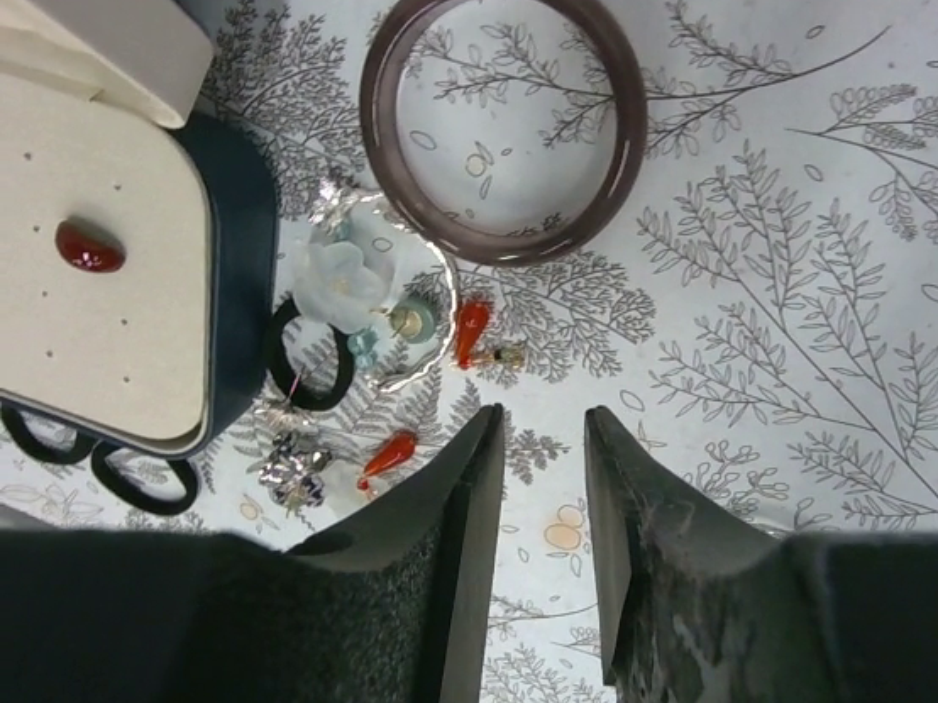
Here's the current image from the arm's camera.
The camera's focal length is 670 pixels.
**Question:** Tell me if the floral cloth located at column 815, row 310 is further right than the fingers. Answer yes or no.
**Answer:** yes

**Question:** depth of the floral cloth located at column 815, row 310
Measure in inches. No need to be exact.
**Answer:** 7

